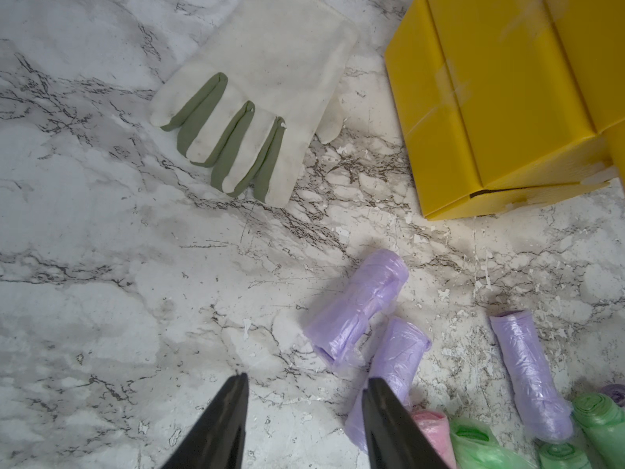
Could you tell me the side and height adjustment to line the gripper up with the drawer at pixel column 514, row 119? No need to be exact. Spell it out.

Fifteen centimetres right, seven centimetres up.

